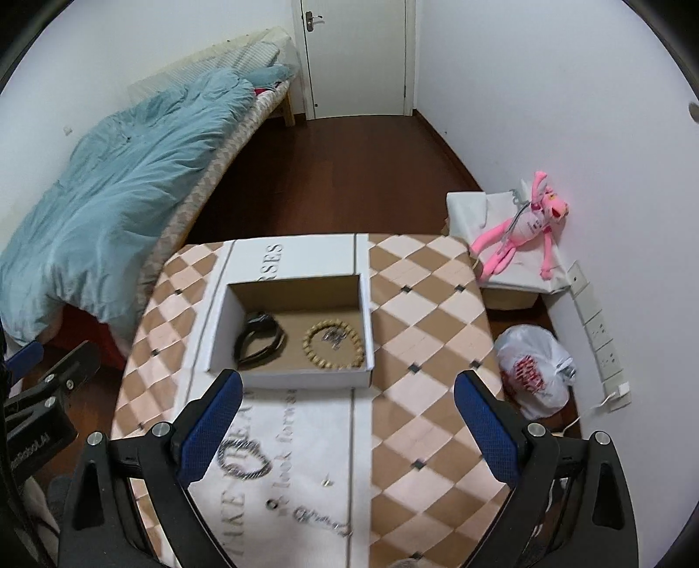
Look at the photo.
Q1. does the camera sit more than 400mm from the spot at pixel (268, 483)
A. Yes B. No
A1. B

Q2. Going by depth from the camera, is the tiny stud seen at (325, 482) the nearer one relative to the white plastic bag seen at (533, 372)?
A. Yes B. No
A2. A

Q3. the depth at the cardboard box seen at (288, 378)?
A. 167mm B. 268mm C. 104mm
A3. B

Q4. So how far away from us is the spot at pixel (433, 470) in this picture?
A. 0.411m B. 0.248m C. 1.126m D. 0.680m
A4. B

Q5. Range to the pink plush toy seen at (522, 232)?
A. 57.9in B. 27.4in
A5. B

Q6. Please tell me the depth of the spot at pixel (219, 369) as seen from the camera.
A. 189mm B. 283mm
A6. B

